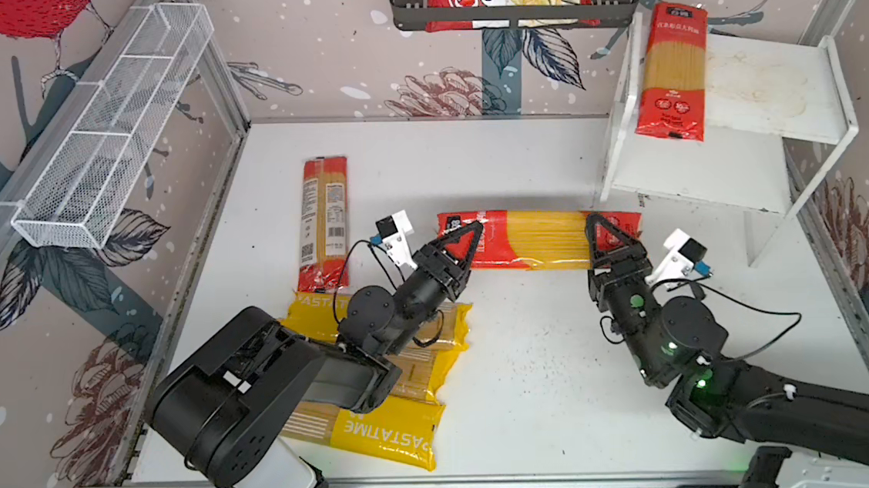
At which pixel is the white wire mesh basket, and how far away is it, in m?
(79, 193), 0.718 m
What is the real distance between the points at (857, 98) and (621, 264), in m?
0.638
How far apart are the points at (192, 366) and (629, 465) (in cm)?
61.4
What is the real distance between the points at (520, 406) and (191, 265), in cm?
67.2
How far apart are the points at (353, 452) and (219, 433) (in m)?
0.408
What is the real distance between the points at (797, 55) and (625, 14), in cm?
26.8
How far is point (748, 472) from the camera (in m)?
0.683
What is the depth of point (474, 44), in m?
1.151
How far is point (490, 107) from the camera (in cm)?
126.1
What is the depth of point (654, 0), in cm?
106.0
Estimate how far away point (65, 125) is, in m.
0.729
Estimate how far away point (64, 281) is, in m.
0.765
